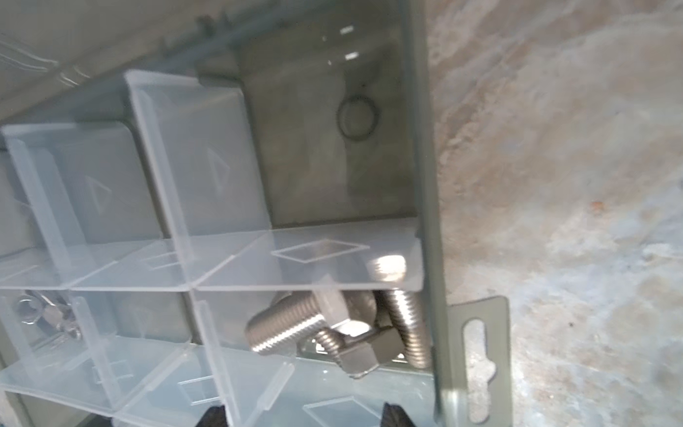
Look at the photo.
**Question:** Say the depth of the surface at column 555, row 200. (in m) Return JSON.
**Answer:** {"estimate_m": 0.119}

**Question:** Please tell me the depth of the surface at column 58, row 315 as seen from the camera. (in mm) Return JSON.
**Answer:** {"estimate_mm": 197}

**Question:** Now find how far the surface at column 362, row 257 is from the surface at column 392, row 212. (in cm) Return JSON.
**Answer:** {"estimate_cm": 3.8}

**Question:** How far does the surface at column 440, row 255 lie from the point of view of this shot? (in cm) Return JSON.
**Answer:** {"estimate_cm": 8.7}

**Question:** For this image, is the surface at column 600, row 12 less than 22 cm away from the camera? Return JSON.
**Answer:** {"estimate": true}

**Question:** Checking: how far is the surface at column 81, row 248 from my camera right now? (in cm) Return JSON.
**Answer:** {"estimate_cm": 13.4}

